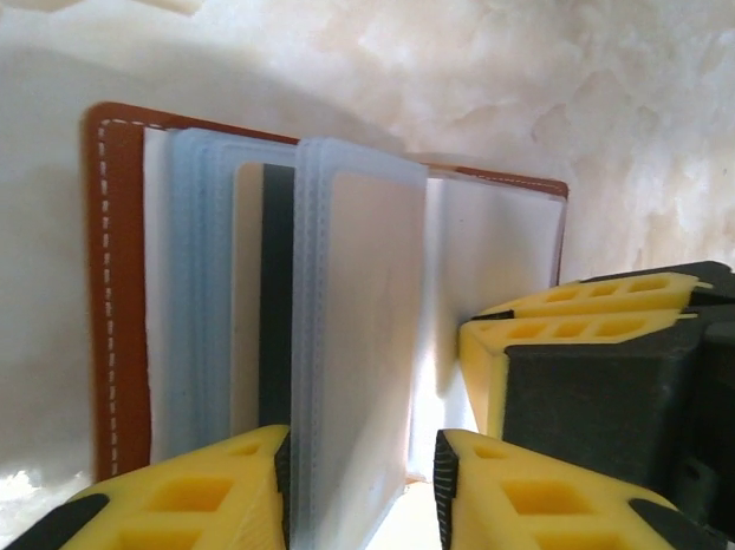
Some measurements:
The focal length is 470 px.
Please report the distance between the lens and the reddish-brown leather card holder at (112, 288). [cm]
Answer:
9.9 cm.
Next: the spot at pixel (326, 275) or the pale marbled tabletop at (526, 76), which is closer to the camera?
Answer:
The spot at pixel (326, 275).
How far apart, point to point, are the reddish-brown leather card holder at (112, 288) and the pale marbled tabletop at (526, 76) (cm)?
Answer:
14.5 cm.
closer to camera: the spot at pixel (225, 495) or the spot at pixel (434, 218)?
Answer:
The spot at pixel (225, 495).
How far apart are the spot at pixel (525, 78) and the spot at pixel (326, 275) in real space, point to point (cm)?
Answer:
11.9 cm.
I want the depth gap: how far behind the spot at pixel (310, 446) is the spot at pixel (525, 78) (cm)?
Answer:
7.3 cm.
